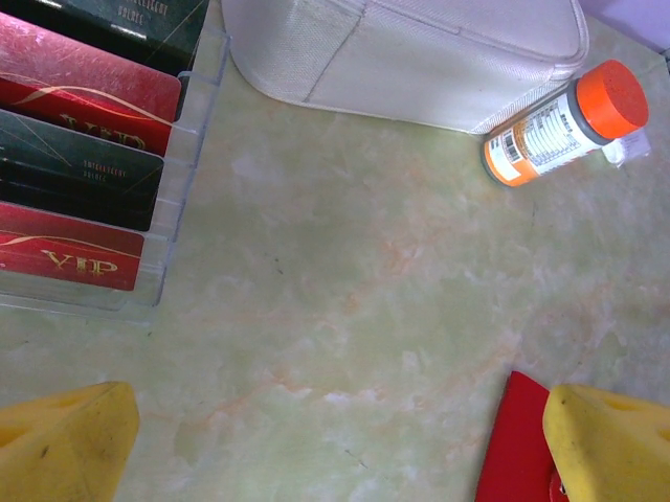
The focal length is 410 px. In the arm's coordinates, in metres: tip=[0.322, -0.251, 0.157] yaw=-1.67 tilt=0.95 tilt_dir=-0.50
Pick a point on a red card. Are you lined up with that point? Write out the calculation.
Red card: pixel (59, 81)
Going straight down, the gripper lands at: (211, 386)
Offset right in the image ≈ -0.080 m
Offset up in the image ≈ 0.099 m
Image right, in the arm's axes = (cos(yaw), sin(yaw)) = (cos(-1.67), sin(-1.67)) = (-0.099, -0.995)
Image up, in the arm's axes = (-sin(yaw), cos(yaw)) = (0.995, -0.099)
Move = offset right · image right + offset up · image up = -0.080 · (-0.099, -0.995) + 0.099 · (0.995, -0.099) = (0.106, 0.070) m
Goal = tip + move = (0.322, -0.251) + (0.106, 0.070) = (0.428, -0.181) m
Distance to move = √(0.106² + 0.070²) = 0.127 m
Lined up (within 0.02 m)? 0.127 ≥ 0.02, so no
